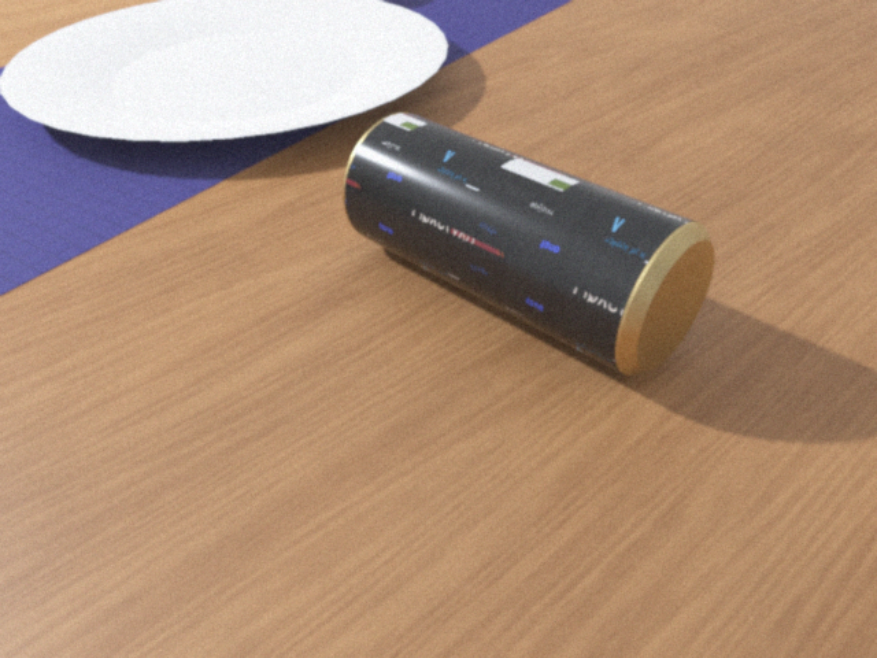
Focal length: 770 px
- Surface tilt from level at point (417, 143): 18°
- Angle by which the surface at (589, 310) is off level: 79°
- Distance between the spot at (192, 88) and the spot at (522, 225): 29.2 centimeters
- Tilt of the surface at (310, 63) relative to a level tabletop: 0°
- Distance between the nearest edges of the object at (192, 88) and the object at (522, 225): 7.6 centimeters
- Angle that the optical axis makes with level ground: 38°
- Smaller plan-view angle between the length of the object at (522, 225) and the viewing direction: 46°
